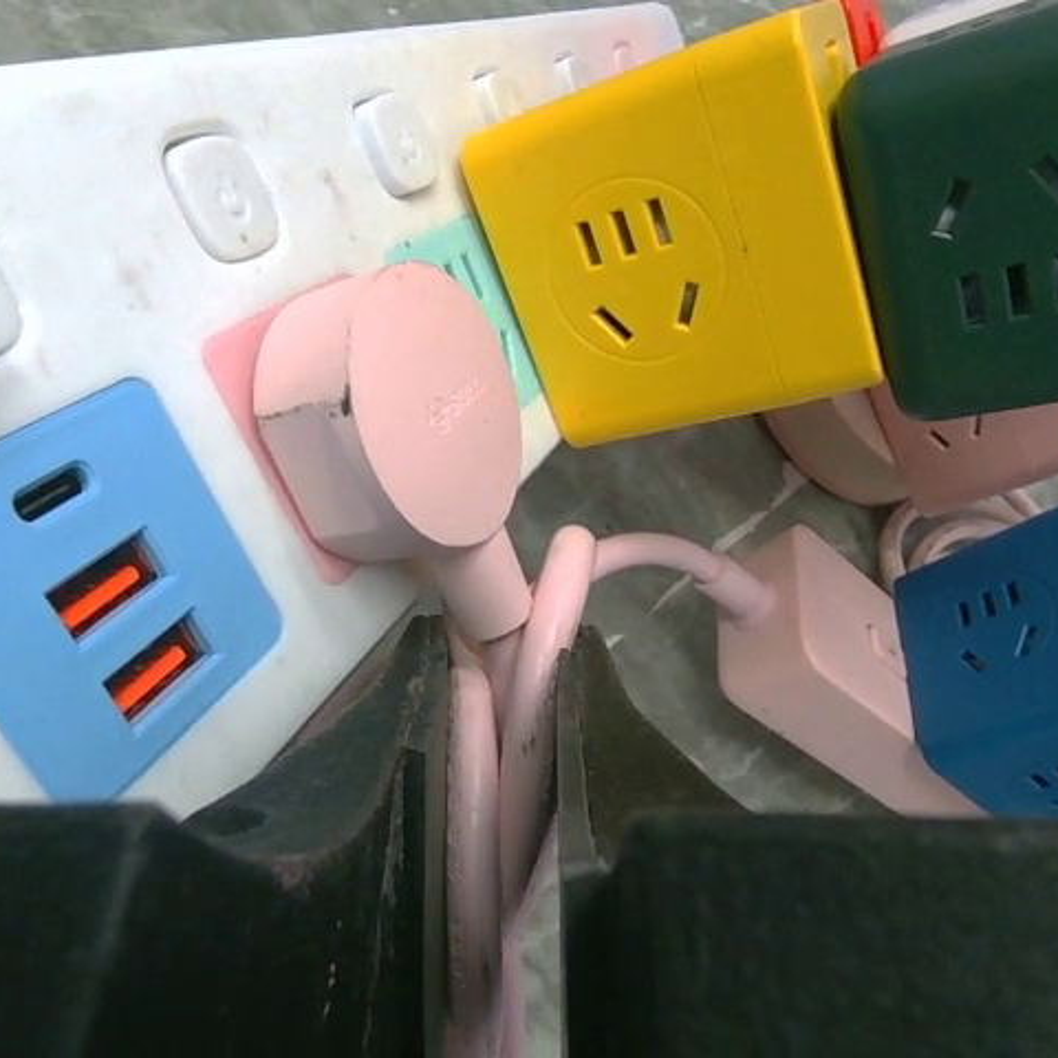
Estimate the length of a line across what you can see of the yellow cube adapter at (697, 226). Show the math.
Physical size ≈ 5.7 cm
Edges: (644, 64), (759, 411)
Apparent size = √((759 − 644)² + (411 − 64)²) = 366 px
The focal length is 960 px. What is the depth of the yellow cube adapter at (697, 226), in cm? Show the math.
Distance = focal length × physical size / apparent size = 960 × 5.7 / 366 = 15.0 cm
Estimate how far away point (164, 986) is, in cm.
3.9
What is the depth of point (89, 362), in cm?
9.9
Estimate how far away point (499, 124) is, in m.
0.155
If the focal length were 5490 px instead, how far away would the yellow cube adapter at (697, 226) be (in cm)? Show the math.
Distance = focal length × physical size / apparent size = 5490 × 5.7 / 366 = 85.5 cm
